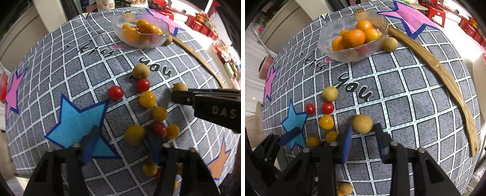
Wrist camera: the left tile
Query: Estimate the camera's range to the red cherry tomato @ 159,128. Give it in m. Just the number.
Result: 0.106
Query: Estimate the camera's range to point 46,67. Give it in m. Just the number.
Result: 0.159
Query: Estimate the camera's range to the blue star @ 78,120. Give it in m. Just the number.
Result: 0.126
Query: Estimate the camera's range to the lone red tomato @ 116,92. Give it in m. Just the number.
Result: 0.122
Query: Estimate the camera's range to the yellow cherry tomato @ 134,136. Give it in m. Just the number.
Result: 0.104
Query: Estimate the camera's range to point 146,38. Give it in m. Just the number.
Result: 0.119
